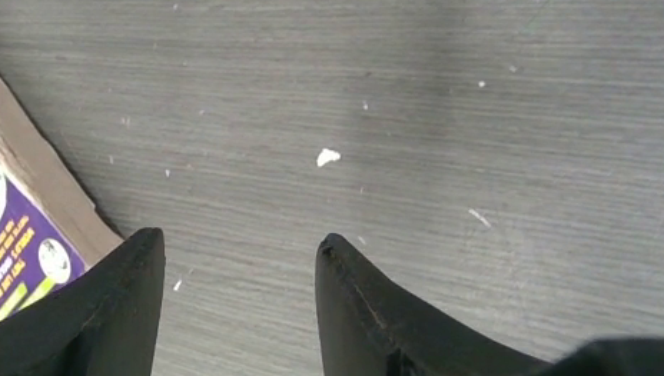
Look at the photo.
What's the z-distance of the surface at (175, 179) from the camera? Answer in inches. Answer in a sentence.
The surface at (175, 179) lies at roughly 11.5 inches from the camera.

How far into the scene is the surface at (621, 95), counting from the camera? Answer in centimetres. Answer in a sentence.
The camera is separated from the surface at (621, 95) by 22.0 centimetres.

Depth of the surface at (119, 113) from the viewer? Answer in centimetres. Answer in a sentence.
The estimated depth of the surface at (119, 113) from the camera is 29.5 centimetres.

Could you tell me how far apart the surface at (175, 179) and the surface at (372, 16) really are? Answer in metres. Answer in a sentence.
A straight line from the surface at (175, 179) to the surface at (372, 16) would be 0.121 metres long.

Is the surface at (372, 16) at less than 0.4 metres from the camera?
yes

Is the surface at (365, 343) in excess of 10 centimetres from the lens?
no

